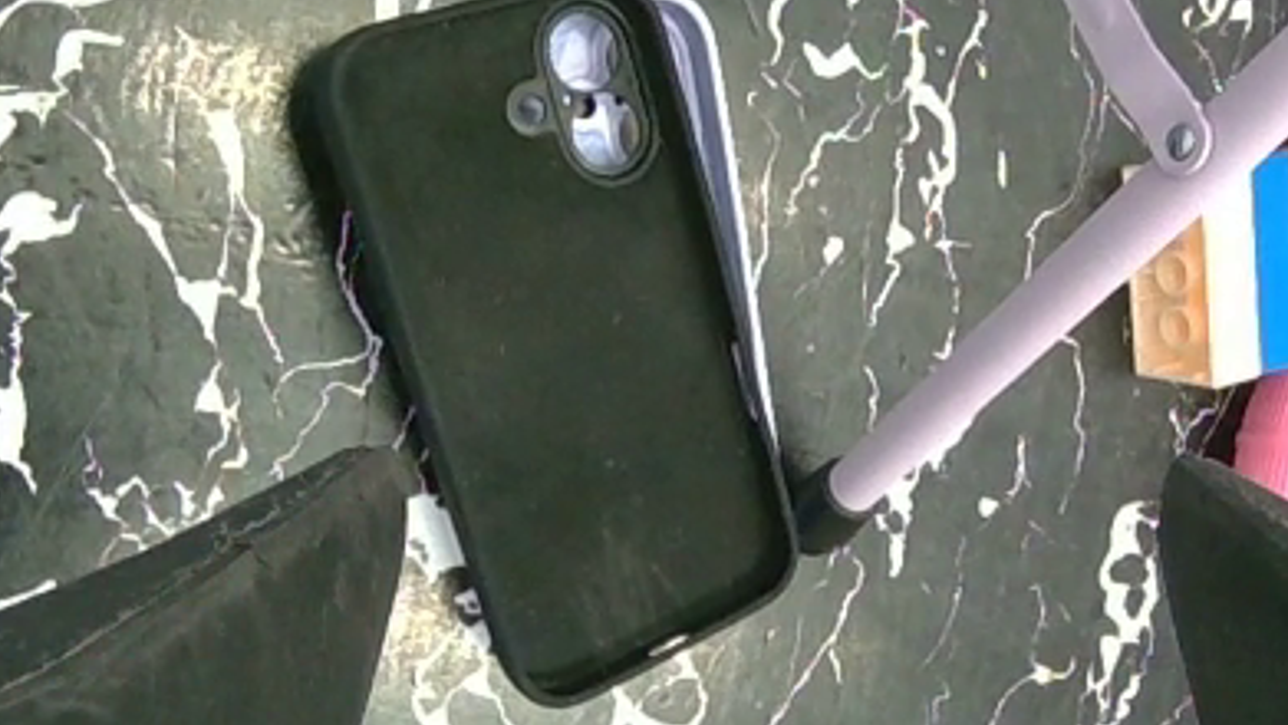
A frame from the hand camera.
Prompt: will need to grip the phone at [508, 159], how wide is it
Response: 7.7 cm.

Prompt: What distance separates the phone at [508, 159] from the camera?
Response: 27.4 cm.

